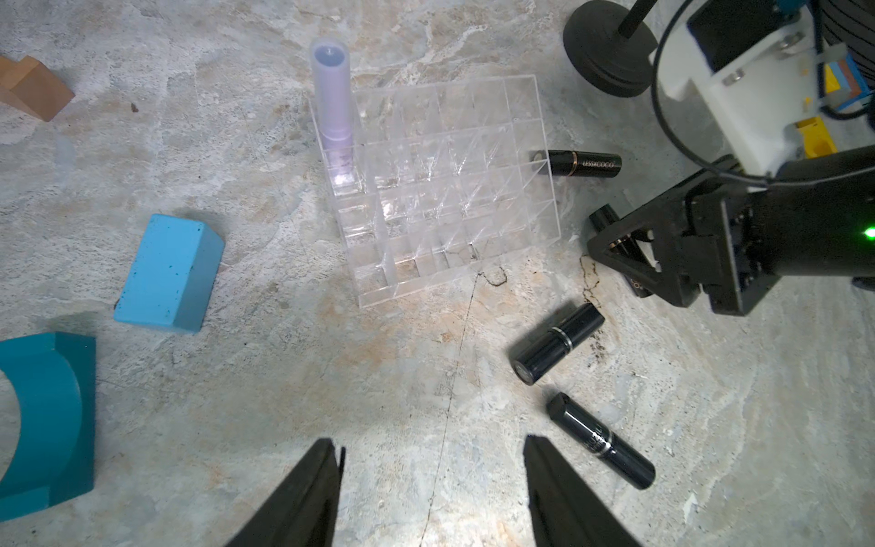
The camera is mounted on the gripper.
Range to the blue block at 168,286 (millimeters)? approximately 162 millimeters
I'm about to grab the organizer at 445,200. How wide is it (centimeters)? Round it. approximately 18 centimeters
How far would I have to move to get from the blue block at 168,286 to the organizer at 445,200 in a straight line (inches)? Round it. approximately 7 inches
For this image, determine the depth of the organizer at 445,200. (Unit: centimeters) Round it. approximately 24 centimeters
